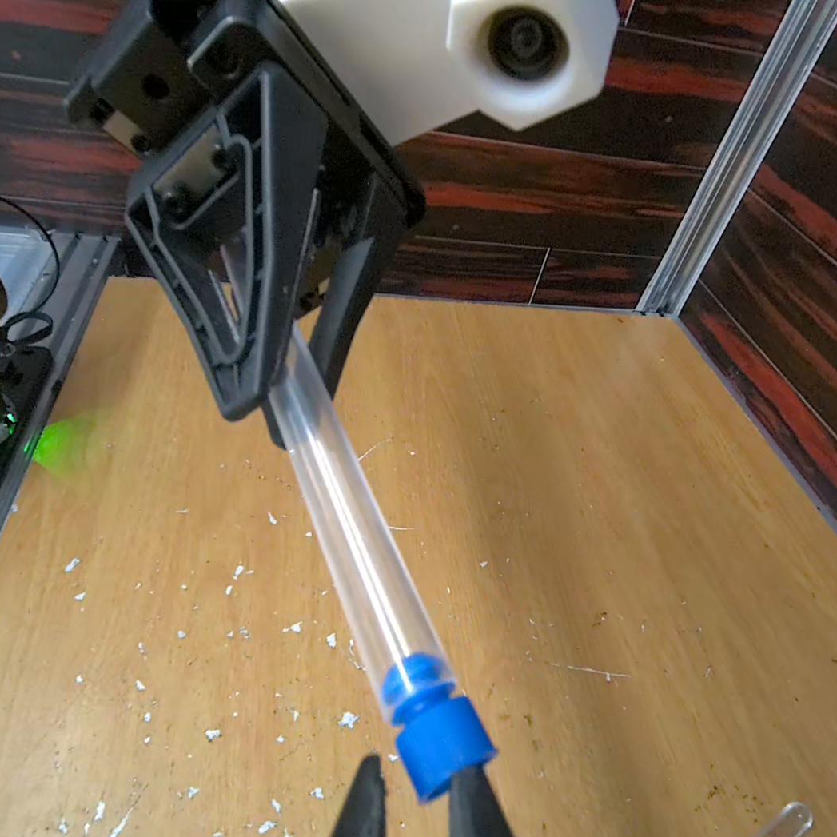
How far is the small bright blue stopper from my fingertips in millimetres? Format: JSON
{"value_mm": 10}
